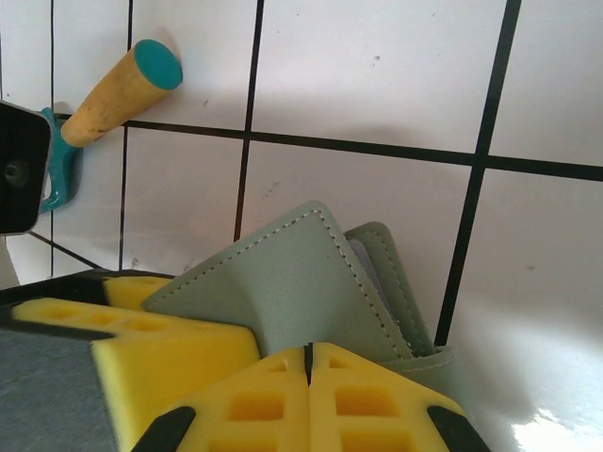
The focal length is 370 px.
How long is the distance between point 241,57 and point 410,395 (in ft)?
0.509

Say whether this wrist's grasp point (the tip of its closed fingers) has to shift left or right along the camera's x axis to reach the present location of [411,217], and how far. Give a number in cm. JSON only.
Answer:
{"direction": "right", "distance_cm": 3.7}

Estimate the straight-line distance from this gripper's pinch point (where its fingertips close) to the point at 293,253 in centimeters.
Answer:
2.9

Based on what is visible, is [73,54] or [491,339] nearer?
[491,339]

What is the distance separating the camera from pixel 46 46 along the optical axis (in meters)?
0.274

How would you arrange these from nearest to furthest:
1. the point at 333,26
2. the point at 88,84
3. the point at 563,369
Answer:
the point at 563,369
the point at 333,26
the point at 88,84

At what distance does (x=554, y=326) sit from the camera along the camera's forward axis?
0.110 m

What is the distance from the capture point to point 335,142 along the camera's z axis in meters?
0.145

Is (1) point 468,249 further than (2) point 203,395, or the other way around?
(1) point 468,249

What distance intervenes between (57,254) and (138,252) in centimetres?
11.6

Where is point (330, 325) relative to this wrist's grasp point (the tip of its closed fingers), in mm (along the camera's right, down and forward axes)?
(5, -10, 2)

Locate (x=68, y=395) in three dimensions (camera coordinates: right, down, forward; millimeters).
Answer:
(-53, 37, 83)

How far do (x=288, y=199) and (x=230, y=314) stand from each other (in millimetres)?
69

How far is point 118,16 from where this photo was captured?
219 mm

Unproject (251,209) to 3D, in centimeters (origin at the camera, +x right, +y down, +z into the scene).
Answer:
(-2.3, -1.0, 17.3)

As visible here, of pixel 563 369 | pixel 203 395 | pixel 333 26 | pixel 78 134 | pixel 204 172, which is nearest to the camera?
pixel 203 395

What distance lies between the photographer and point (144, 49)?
17.5cm

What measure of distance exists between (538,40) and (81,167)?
270 mm

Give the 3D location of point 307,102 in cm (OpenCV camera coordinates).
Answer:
(0.3, -5.2, 15.1)

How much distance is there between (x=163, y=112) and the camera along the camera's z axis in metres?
0.203

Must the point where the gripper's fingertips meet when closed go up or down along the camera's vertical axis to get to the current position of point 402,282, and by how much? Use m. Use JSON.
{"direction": "up", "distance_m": 0.019}

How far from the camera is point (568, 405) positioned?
0.358 feet

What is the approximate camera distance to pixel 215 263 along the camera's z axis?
4.20 inches

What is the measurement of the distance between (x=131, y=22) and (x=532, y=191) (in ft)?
0.736

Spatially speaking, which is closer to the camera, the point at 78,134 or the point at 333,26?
the point at 333,26

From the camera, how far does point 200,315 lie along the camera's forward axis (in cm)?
11.0

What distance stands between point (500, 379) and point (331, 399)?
8.1cm
